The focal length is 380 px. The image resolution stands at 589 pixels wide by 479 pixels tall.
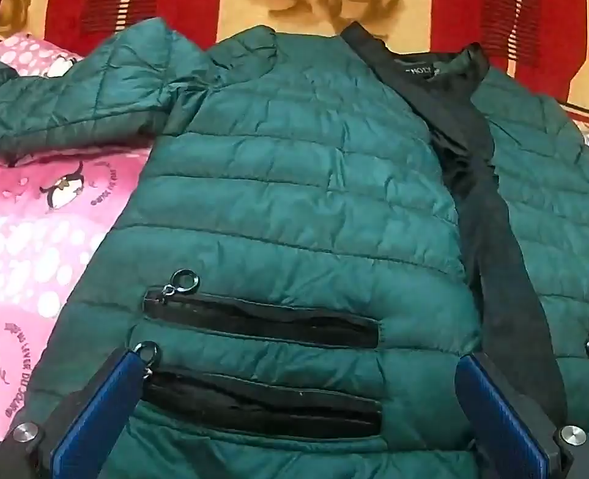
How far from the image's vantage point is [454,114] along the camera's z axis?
0.331 m

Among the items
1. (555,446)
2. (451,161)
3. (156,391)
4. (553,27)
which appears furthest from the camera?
(553,27)

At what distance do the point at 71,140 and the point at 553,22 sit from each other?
1.964ft

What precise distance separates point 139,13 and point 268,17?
0.567 ft

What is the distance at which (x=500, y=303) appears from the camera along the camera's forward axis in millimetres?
187

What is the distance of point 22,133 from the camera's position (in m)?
0.238

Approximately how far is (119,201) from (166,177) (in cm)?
4.0

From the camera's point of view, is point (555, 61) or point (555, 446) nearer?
point (555, 446)

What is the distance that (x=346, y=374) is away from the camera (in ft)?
0.506

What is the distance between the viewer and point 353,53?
380mm

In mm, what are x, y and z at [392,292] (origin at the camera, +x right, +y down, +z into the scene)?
(50, 26, 184)

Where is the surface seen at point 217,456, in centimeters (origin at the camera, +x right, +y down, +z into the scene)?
(-3.0, 8.4, 12.8)

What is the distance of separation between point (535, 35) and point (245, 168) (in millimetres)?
461

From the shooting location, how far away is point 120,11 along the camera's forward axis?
0.395 metres

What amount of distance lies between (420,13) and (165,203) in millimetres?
392

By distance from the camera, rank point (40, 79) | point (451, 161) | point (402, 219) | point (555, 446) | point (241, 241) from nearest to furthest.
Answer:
point (555, 446) < point (241, 241) < point (402, 219) < point (451, 161) < point (40, 79)

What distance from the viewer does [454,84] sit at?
0.373 meters

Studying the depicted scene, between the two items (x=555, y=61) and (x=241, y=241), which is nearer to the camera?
(x=241, y=241)

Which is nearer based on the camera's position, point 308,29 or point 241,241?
point 241,241

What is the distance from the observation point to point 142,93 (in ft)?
0.827

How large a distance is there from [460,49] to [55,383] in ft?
1.689

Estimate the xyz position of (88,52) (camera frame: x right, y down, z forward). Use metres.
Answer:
(-0.277, -0.254, 0.410)

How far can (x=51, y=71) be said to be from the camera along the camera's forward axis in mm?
367
